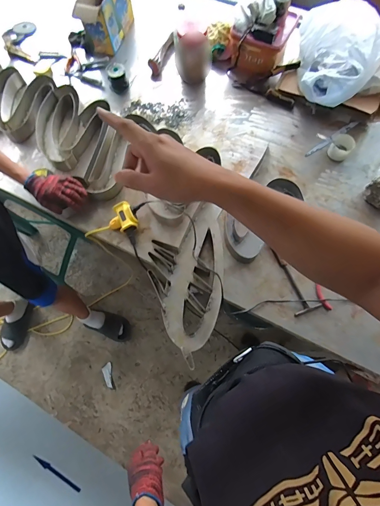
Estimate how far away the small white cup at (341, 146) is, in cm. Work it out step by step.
Endpoints: (327, 147), (354, 147)
True size ≈ 8.6 cm
Apparent size = 354 - 327 = 27 px
Focal length ≈ 290 px
Distance = focal length * true size / apparent size = 290 * 8.6 / 27 = 92.4 cm
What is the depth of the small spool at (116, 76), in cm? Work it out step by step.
Endpoints: (113, 62), (122, 94)
True size ≈ 11.8 cm
Apparent size = sqrt((122 - 113)^2 + (94 - 62)^2) = 33 px
Distance = focal length * true size / apparent size = 290 * 11.8 / 33 = 103.7 cm
